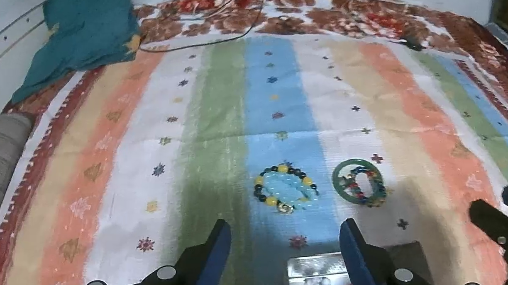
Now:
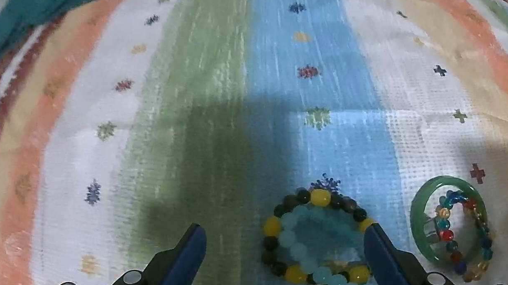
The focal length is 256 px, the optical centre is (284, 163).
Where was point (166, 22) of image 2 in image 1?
[193, 85]
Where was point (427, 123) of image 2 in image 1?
[343, 135]
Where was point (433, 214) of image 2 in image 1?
[345, 176]
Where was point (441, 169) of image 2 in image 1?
[351, 156]
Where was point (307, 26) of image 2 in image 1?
[278, 90]
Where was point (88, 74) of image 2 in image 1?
[143, 111]
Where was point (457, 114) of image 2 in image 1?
[363, 130]
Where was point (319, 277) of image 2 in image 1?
[283, 201]
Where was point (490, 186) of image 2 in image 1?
[387, 164]
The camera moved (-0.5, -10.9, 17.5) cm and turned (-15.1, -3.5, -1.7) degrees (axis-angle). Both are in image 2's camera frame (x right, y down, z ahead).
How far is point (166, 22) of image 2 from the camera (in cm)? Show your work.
Match in image 1: (193, 85)
Lens distortion: too large to triangulate
Depth by eye ≈ 25.9 cm
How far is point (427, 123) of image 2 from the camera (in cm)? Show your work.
Match in image 1: (343, 135)
Lens distortion: too large to triangulate
Depth by eye ≈ 19.9 cm
